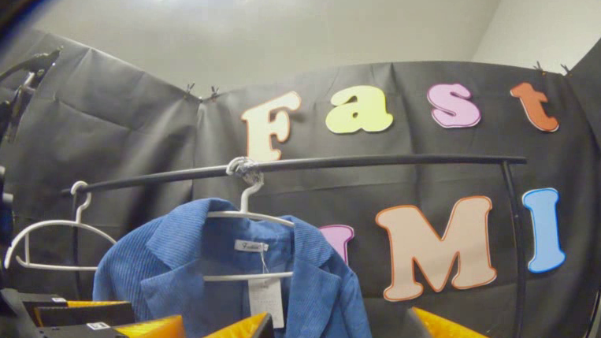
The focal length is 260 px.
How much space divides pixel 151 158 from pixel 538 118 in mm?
1442

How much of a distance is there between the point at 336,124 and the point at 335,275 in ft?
2.123

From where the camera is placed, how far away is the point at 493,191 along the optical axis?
0.574 meters

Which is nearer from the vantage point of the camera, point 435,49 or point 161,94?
point 161,94

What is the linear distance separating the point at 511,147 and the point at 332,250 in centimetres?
72.7

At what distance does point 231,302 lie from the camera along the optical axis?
286 mm

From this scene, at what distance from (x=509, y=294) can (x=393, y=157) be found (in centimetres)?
59.2

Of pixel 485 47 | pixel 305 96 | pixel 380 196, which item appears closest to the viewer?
pixel 380 196

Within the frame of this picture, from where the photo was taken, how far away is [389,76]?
36.31 inches

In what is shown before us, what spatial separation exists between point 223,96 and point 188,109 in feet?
0.611

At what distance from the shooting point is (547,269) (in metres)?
0.406

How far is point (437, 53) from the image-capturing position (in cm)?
176.8

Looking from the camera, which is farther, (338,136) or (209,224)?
(338,136)

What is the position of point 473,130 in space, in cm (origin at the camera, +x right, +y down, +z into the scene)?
(56.7, -17.5, 70.1)

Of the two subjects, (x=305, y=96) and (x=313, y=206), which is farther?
(x=305, y=96)

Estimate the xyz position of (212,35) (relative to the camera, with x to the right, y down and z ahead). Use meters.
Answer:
(-0.788, -1.321, 1.789)

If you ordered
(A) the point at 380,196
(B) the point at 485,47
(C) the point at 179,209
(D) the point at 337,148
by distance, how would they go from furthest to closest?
(B) the point at 485,47 > (D) the point at 337,148 > (A) the point at 380,196 > (C) the point at 179,209

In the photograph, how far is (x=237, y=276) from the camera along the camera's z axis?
11.88 inches

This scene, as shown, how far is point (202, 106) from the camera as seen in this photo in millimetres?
1129

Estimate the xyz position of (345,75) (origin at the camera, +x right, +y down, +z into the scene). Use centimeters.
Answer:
(17.3, -45.8, 99.5)

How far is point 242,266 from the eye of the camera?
1.068ft

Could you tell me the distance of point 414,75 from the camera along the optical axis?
89.3cm

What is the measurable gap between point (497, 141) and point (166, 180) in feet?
3.018
